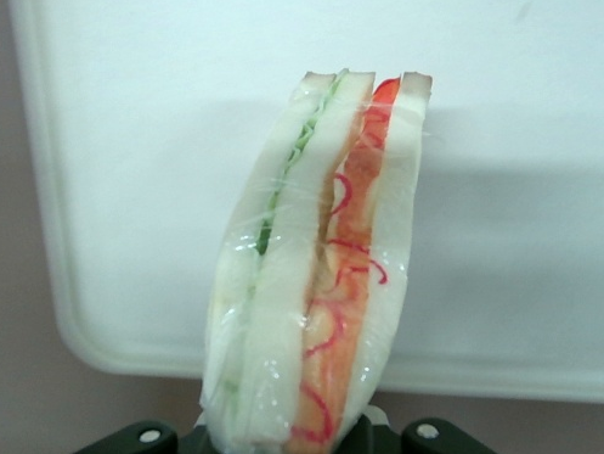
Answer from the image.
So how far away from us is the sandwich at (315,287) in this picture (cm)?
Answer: 11.5
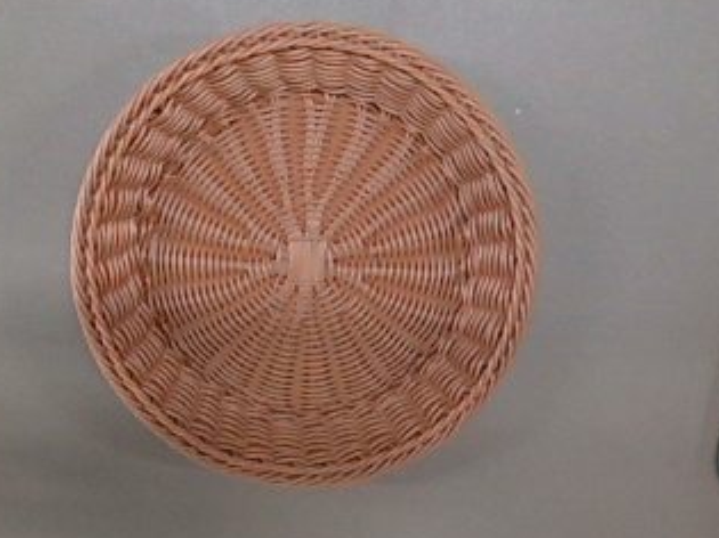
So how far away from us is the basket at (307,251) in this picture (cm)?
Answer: 59.8
